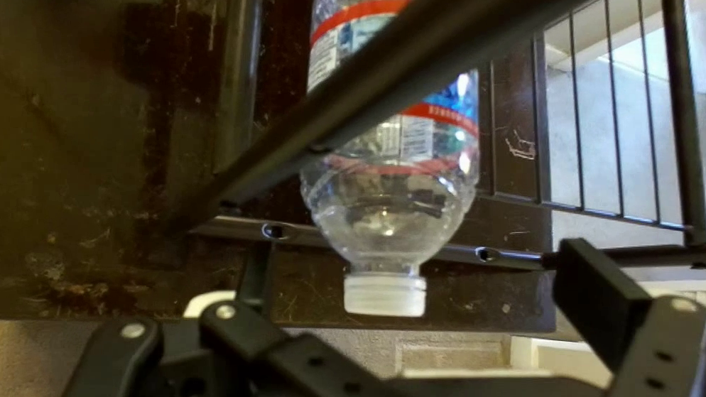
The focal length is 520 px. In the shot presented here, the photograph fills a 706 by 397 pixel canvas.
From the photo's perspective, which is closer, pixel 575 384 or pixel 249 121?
pixel 575 384

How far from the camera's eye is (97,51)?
321 mm

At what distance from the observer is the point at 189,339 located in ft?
0.364

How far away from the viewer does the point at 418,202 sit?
0.555 feet

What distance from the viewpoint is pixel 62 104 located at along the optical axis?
0.306 m

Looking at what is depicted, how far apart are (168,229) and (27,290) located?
8.3cm

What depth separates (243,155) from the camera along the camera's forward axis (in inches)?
6.13

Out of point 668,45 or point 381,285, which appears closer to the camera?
point 381,285

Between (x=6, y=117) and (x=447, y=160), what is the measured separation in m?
0.263

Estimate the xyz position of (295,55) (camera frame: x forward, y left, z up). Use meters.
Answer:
(0.390, 0.044, 0.108)

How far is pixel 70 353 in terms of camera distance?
36.33 inches

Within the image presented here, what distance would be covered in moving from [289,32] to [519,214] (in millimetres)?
248

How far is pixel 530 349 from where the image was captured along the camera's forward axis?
1.457 meters

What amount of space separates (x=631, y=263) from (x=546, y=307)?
0.338ft

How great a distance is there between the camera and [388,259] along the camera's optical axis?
174 mm

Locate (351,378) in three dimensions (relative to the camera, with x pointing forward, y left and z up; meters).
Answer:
(0.087, 0.000, -0.030)

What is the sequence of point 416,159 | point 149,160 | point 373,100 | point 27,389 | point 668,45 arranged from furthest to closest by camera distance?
point 27,389, point 668,45, point 149,160, point 416,159, point 373,100

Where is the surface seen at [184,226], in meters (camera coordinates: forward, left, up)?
(0.310, 0.102, -0.017)

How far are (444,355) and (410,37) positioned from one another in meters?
1.352

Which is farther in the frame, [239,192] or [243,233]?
[243,233]

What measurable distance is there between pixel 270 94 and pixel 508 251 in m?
0.220

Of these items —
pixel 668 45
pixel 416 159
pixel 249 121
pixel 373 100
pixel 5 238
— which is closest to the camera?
pixel 373 100

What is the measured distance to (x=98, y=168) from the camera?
0.309 meters
